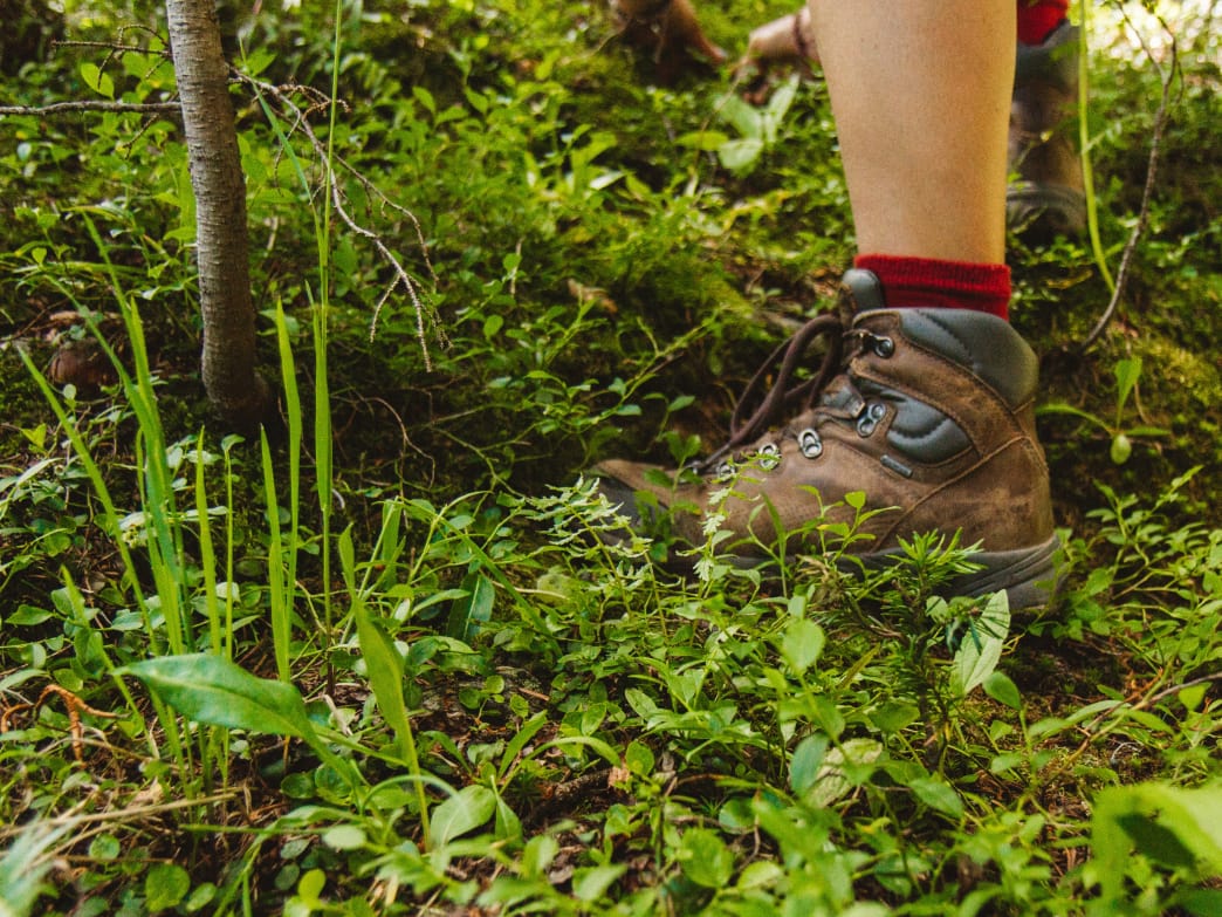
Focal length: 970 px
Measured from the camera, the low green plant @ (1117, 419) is 0.717m away.
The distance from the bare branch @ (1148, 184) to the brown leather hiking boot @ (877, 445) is 0.290m.
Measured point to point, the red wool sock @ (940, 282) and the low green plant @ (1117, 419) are 0.235m apart.
